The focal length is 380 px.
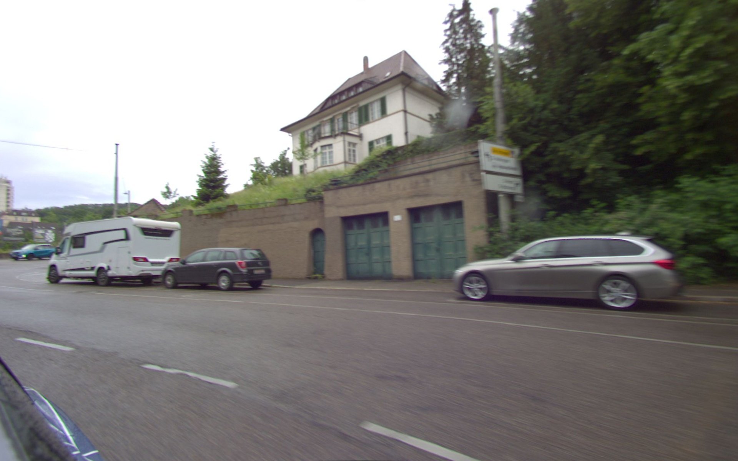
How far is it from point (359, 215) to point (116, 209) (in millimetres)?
27961

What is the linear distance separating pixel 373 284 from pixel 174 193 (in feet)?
73.4

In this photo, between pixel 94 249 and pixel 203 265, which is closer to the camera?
pixel 203 265

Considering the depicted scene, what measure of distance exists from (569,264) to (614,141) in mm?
8562

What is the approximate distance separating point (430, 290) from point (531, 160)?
605 centimetres

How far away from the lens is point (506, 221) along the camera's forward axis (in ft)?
42.1

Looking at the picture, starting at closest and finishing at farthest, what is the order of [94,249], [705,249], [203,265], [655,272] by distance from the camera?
[655,272] < [705,249] < [203,265] < [94,249]

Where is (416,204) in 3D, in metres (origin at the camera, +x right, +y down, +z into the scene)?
(2.05, -0.94, 14.95)

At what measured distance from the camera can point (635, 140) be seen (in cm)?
1361

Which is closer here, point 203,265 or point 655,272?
point 655,272

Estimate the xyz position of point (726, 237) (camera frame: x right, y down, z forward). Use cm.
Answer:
(832, 18, 879)

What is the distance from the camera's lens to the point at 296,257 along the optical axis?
702 inches

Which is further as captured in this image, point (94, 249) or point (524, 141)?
point (94, 249)

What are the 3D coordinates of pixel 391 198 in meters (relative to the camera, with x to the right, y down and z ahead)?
(1.14, -1.23, 15.59)

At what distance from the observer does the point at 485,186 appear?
11934mm

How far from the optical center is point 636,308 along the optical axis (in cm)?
704

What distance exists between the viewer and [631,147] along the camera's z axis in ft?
44.3

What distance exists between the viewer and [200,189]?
89.7 ft

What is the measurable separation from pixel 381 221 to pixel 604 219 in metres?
8.04

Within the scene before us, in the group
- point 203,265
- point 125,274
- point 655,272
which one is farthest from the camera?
point 125,274

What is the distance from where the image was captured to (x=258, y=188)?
86.4 feet

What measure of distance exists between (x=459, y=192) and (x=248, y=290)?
8196 millimetres

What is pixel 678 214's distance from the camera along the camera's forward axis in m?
9.55
